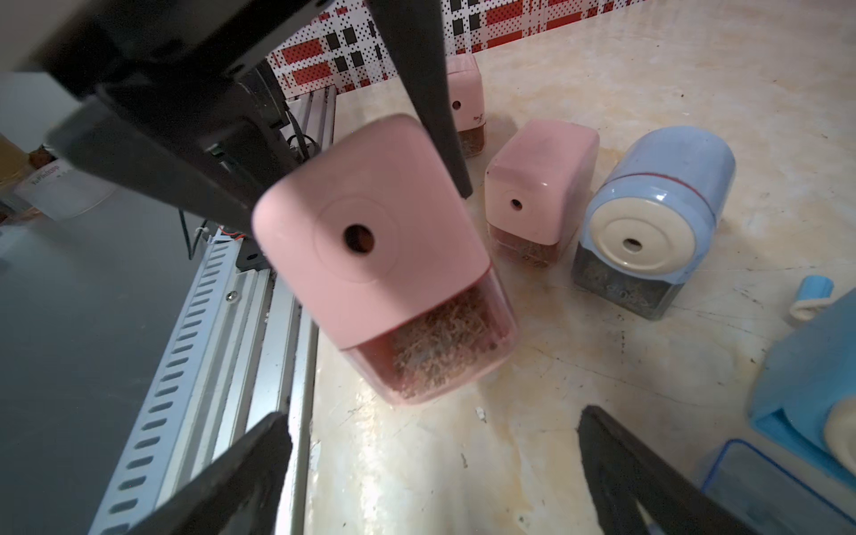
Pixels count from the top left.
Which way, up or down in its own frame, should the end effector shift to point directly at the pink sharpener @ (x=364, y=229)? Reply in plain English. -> Shift up.
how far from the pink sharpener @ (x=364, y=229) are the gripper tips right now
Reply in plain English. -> About 6 cm.
